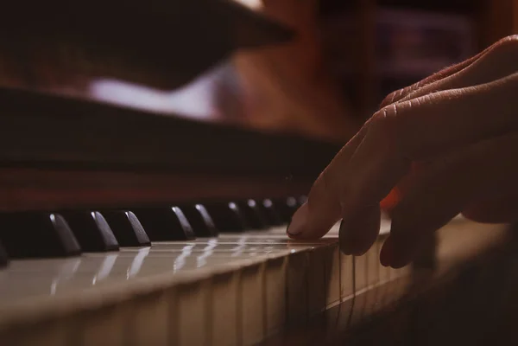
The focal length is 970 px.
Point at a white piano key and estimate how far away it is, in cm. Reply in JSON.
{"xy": [275, 294], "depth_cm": 26.8}
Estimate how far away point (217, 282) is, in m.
0.243
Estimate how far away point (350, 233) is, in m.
0.305
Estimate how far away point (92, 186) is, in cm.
38.3
